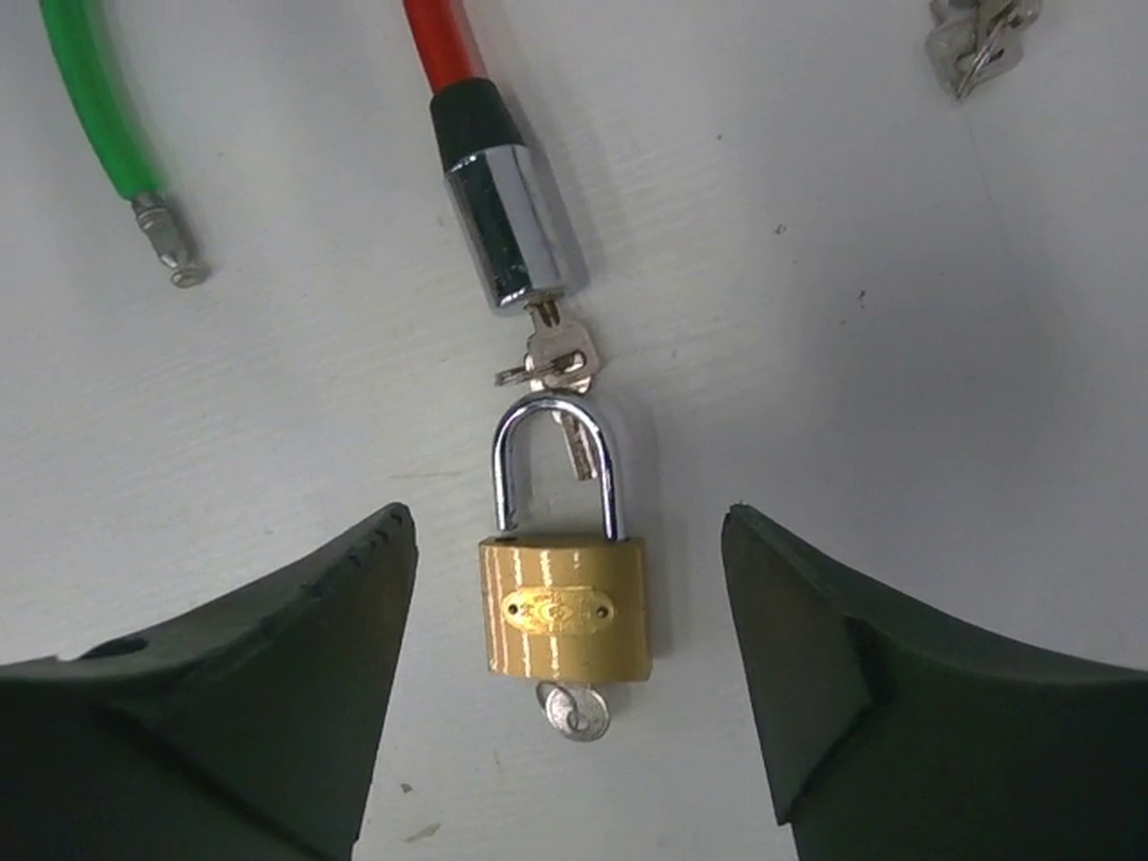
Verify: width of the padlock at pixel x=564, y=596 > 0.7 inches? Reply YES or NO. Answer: YES
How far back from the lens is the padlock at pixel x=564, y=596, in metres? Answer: 0.191
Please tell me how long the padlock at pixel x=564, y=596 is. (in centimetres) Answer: 8.1
